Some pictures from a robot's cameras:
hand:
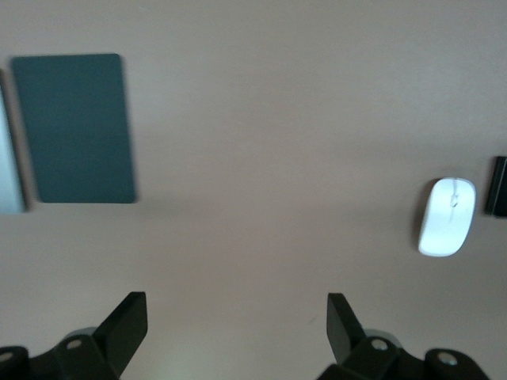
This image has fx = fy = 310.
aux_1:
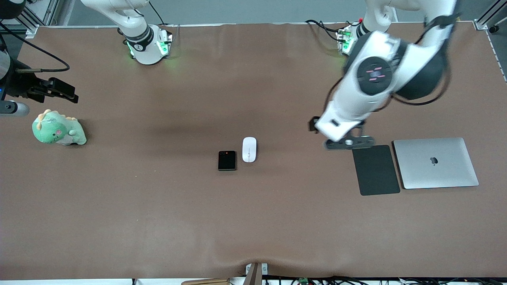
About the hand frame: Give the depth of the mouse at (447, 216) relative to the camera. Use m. 0.406 meters
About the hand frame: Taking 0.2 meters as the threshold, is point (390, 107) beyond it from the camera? yes
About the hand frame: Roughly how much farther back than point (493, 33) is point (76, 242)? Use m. 0.110 meters
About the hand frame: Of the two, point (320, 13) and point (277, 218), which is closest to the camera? point (320, 13)
